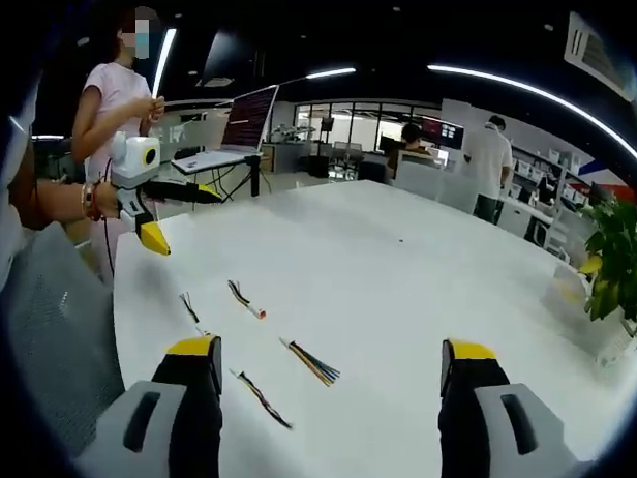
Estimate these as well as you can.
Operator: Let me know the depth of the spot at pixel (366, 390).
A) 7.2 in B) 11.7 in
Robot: A) 7.2 in
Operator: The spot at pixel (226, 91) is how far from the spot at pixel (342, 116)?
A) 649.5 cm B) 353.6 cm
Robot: B) 353.6 cm
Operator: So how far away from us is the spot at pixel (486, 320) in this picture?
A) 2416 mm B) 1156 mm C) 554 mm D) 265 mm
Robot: D) 265 mm
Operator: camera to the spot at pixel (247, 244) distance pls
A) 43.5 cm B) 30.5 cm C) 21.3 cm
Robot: A) 43.5 cm
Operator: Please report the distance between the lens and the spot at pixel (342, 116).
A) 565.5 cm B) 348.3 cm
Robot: A) 565.5 cm
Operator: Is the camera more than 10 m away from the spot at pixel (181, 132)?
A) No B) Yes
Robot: A) No
